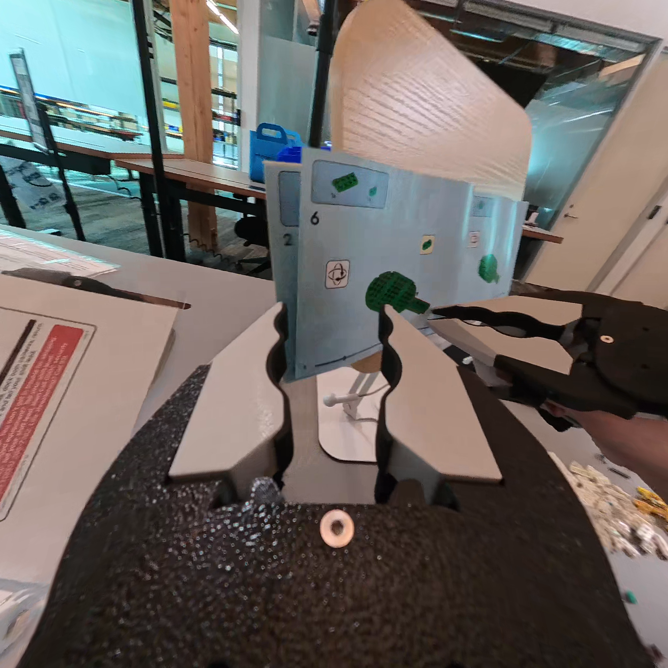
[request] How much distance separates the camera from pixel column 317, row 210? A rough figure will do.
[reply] 15cm.
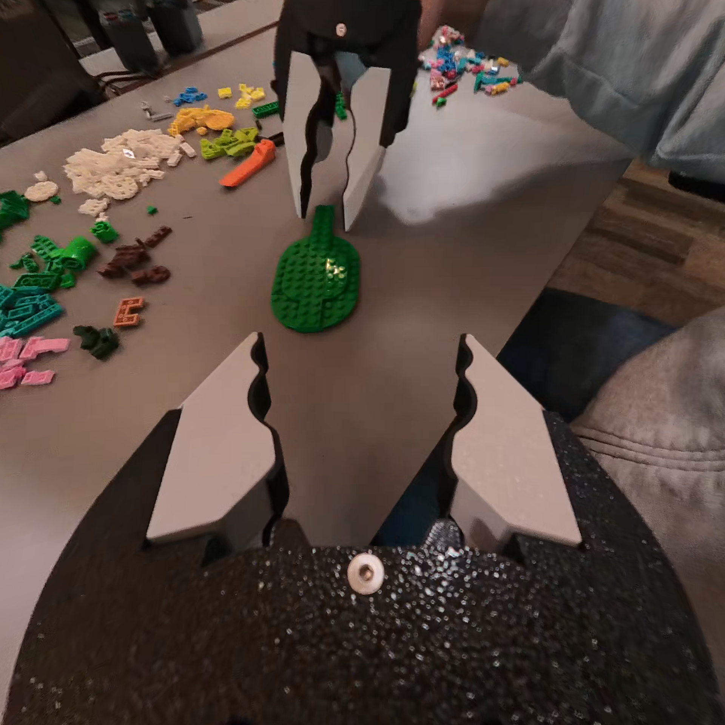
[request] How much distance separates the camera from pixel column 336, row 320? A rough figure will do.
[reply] 21cm.
